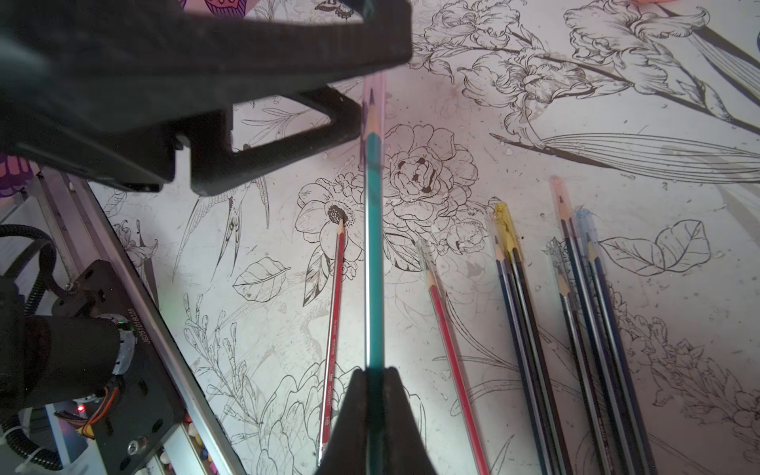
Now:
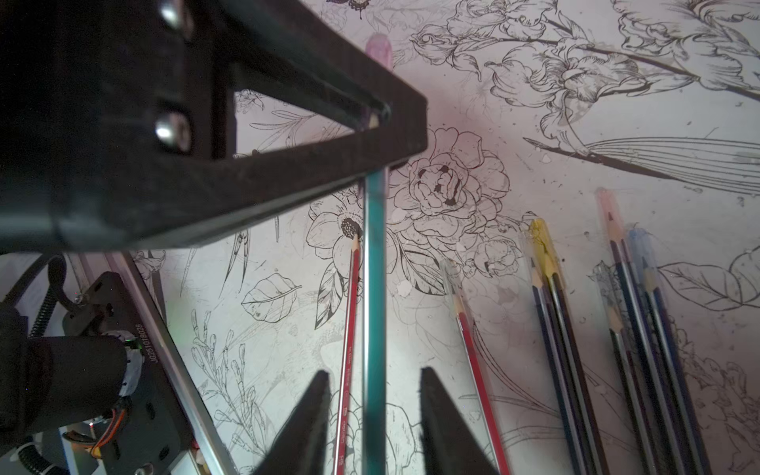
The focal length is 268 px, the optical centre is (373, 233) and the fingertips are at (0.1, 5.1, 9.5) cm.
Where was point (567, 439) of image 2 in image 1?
[524, 389]
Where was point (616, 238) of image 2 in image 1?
[566, 217]
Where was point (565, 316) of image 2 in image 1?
[522, 284]
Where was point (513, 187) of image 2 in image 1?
[480, 176]
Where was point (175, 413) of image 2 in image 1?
[168, 389]
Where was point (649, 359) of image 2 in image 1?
[591, 317]
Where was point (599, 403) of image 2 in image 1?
[551, 357]
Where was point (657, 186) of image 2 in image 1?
[599, 174]
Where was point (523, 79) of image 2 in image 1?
[490, 82]
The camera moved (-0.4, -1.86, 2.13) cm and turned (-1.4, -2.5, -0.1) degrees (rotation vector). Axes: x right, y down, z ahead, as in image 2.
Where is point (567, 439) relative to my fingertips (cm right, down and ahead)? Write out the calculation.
Same point in image 1: (524, 389)
Lens distortion: small
Without the rotation = (524, 389) rotated by (1.4, 2.5, 0.1) degrees = (537, 385)
Parallax in y = 385 - 439 = -54 px
Pixels from centre = 385 - 233 = 152 px
Depth = (focal length · move down - pixels from centre · move ahead) / parallax = (268 · (-1.86) - 152 · 2.13) / (-54) = (-498.48 - 323.76) / (-54) = -822.24 / (-54) = 15.2 cm
Right of the camera ≈ 11.1 cm
Down from the camera ≈ 10.9 cm
Offset = (right, down, depth) - fingertips = (11.1, 10.9, 15.2) - (0.1, 5.1, 9.5) = (11.0, 5.8, 5.7) cm
Between the fingers? no
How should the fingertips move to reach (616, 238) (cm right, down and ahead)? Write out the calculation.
Same point in image 1: (566, 217)
Lens distortion: small
Without the rotation = (566, 217) rotated by (1.4, 2.5, 0.1) degrees = (585, 210)
Parallax in x = 585 - 616 = -31 px
Pixels from centre = 585 - 373 = 212 px
Depth = (focal length · move right - pixels from centre · move ahead) / parallax = (268 · (-0.4) - 212 · 2.13) / (-31) = (-107.2 - 451.56) / (-31) = -558.76 / (-31) = 18.0 cm
Right of the camera ≈ 16.5 cm
Down from the camera ≈ 0.4 cm
Offset = (right, down, depth) - fingertips = (16.5, 0.4, 18.0) - (0.1, 5.1, 9.5) = (16.4, -4.7, 8.5) cm
Between the fingers? no
